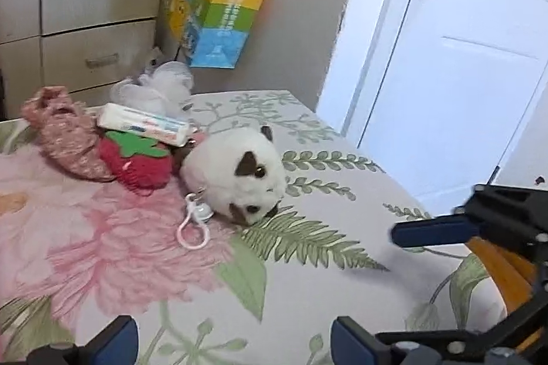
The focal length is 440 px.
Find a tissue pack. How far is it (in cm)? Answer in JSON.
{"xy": [146, 125], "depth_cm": 37.3}
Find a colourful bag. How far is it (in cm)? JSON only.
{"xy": [213, 13], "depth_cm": 77.4}
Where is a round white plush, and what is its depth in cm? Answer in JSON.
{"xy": [234, 171], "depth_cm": 32.4}
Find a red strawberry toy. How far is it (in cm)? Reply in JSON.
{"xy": [134, 160], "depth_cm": 35.9}
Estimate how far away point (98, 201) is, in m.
0.357
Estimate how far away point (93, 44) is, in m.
1.104
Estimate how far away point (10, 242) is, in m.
0.306
